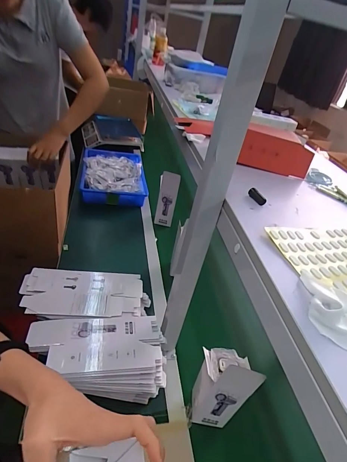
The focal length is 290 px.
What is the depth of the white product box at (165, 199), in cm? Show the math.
Edge pixels: (171, 172), (161, 225)
Real size ≈ 22.4 cm
Size in pixels = √((171 − 161)² + (225 − 172)²) = 54 px
Distance from the camera = focal length × real size / size in pixels = 290 × 22.4 / 54 = 120.3 cm
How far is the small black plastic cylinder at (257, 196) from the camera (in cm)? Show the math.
Edge pixels: (249, 189), (264, 204)
Real size ≈ 3.9 cm
Size in pixels = √((264 − 249)² + (204 − 189)²) = 21 px
Distance from the camera = focal length × real size / size in pixels = 290 × 3.9 / 21 = 53.9 cm
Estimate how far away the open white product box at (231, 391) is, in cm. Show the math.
Edge pixels: (221, 347), (221, 427)
Real size ≈ 16.9 cm
Size in pixels = 427 − 347 = 80 px
Distance from the camera = focal length × real size / size in pixels = 290 × 16.9 / 80 = 61.3 cm
